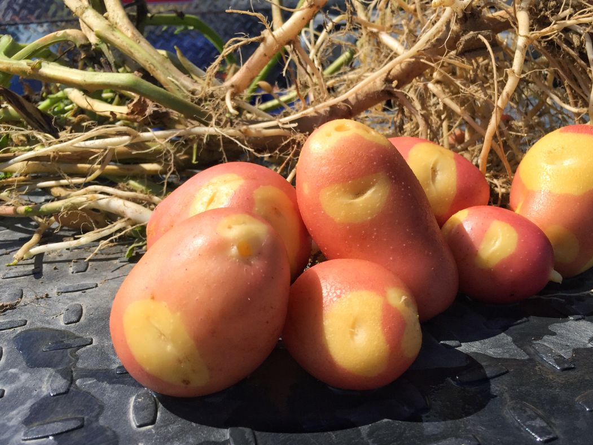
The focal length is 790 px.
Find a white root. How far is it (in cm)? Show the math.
Location: (79, 240)
Edges: (23, 256), (131, 223)
Size in the image = √((131 - 23)² + (256 - 223)²) = 113 px
Physical size ≈ 6.1 cm
Depth = focal length × physical size / size in the image = 790 × 6.1 / 113 = 42.6 cm
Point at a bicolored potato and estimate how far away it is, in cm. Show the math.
Location: (373, 210)
Edges: (311, 134), (449, 304)
Size in the image = √((449 - 311)² + (304 - 134)²) = 219 px
Physical size ≈ 8.9 cm
Depth = focal length × physical size / size in the image = 790 × 8.9 / 219 = 32.1 cm
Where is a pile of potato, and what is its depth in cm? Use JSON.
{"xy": [366, 245], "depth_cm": 32.5}
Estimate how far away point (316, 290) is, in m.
0.302
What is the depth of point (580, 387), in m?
0.298
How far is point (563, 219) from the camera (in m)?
0.365
